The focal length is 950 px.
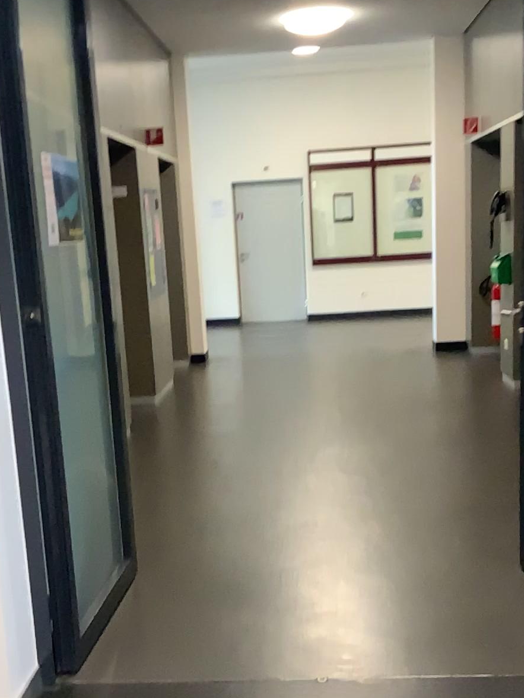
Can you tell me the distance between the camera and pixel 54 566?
9.88 feet

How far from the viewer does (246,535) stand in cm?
440

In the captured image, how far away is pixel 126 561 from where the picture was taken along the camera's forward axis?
3.98m

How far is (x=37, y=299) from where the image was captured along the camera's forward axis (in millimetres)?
2917

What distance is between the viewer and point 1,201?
2816 mm

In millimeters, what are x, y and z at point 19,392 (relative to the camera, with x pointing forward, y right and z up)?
(2864, -736, -133)

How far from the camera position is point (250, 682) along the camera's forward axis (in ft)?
9.77

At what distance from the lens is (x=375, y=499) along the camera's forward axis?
481 centimetres

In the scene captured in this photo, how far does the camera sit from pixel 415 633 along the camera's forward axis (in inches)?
129

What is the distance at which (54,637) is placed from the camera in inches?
120

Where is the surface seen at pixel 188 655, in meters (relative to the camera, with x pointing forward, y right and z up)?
(3.20, -0.25, -1.05)
